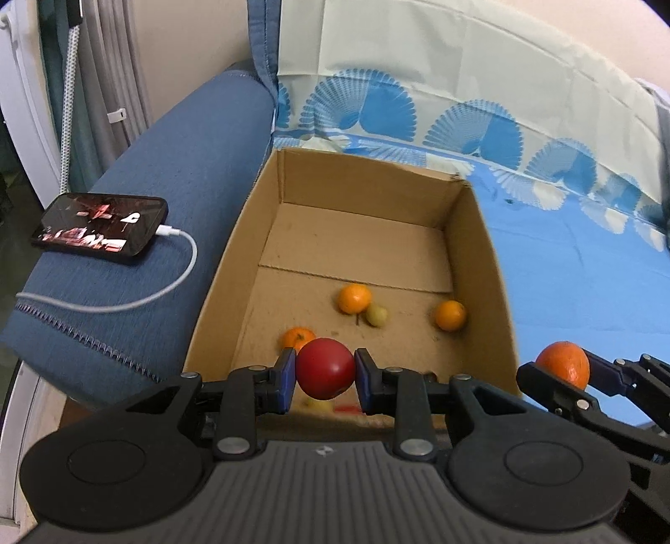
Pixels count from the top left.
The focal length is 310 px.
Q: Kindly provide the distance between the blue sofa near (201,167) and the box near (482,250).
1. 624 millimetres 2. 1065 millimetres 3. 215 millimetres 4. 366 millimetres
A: 4
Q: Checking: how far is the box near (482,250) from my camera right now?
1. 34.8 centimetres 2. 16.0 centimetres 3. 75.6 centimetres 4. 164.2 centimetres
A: 1
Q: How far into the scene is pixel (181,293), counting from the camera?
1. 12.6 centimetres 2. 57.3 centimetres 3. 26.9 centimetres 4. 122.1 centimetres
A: 3
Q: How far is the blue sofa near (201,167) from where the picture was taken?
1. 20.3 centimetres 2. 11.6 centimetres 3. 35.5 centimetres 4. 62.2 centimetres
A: 3
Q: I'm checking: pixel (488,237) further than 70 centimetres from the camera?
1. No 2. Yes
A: 1
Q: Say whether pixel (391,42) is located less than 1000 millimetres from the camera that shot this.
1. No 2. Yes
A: 2
